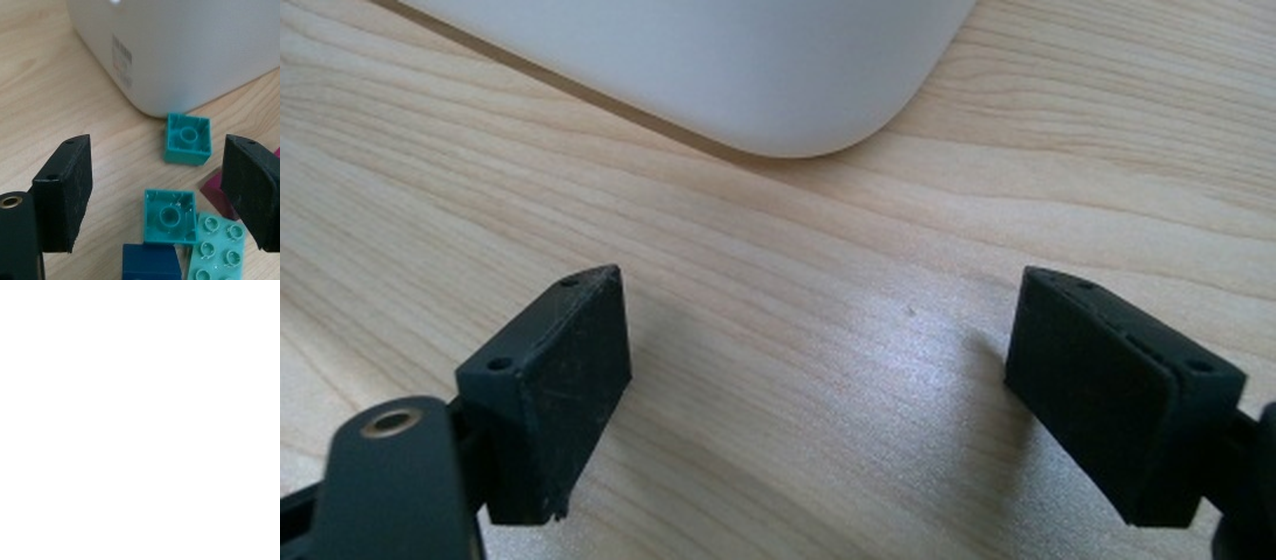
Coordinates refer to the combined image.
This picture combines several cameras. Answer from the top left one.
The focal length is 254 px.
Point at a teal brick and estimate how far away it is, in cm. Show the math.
Position in the image: (168, 215)
Edges: (144, 215), (197, 218)
Size in the image = sqrt((197 - 144)^2 + (218 - 215)^2) = 53 px
Real size ≈ 3.2 cm
Distance = focal length * real size / size in the image = 254 * 3.2 / 53 = 15.3 cm
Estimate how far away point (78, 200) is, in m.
0.086
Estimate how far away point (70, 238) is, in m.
0.077
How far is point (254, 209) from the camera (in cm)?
8.1
